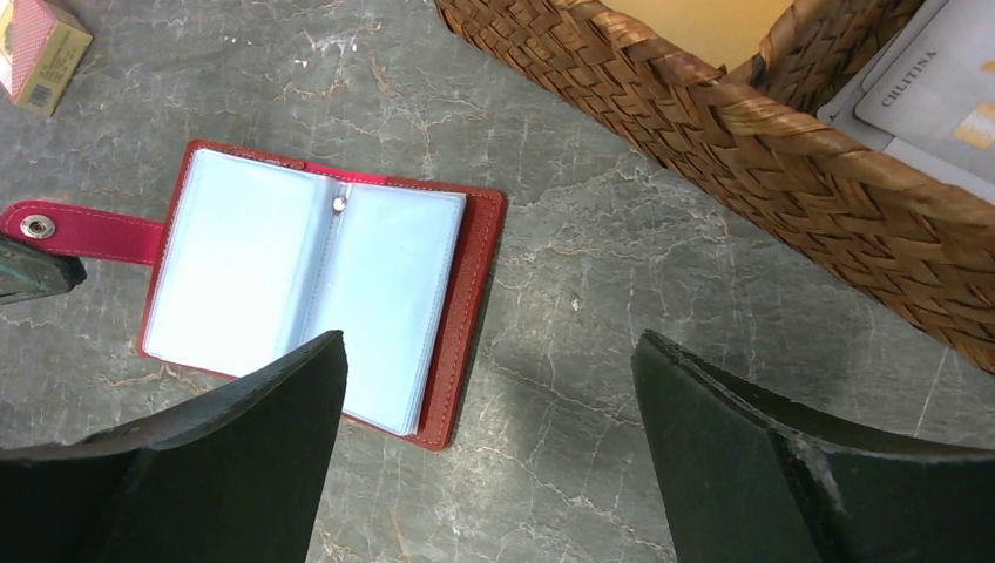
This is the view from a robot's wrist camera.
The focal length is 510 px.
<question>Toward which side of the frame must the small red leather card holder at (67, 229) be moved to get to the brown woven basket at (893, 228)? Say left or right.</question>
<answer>right</answer>
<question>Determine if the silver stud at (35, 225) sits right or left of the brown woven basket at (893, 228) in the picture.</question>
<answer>left</answer>
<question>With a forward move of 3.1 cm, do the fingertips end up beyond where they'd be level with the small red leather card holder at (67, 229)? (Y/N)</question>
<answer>N</answer>
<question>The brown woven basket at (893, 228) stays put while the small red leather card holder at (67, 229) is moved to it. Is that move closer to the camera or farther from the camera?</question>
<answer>closer</answer>
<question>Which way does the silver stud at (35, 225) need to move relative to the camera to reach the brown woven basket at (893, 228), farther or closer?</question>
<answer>closer</answer>
